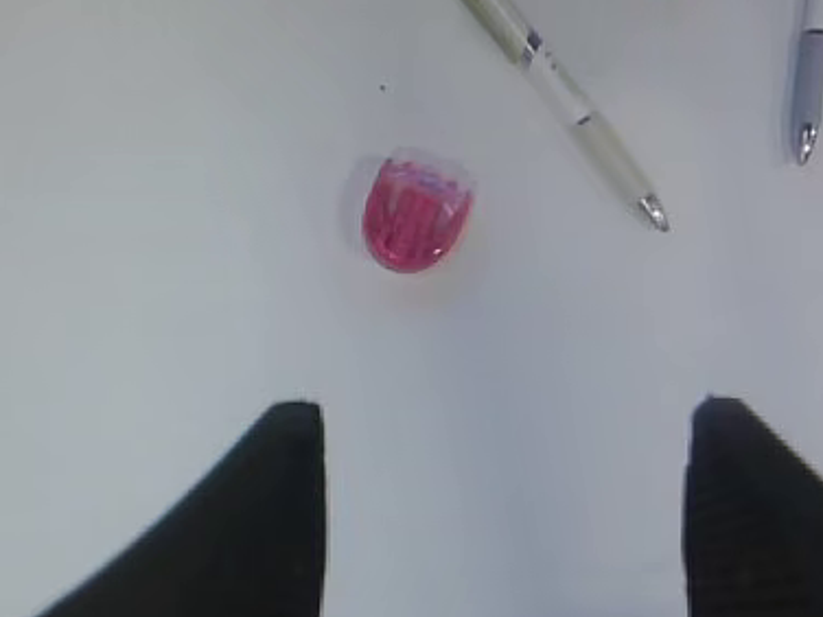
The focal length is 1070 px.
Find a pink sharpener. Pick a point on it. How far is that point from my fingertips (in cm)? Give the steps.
Where the fingertips would meet: pixel (508, 477), depth ≈ 12.0 cm
Pink sharpener: pixel (416, 213), depth ≈ 40.0 cm
Ahead = object depth - fingertip depth = 40.0 - 12.0 = 28.0 cm
Right of the fingertips ≈ -2.9 cm
Down from the fingertips ≈ -2.5 cm
Distance = √(ahead² + right² + down²) = √(28.0² + (-2.9)² + (-2.5)²) = 28.3 cm
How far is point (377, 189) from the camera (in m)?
0.401
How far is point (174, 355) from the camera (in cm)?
39.4
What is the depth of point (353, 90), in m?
0.419
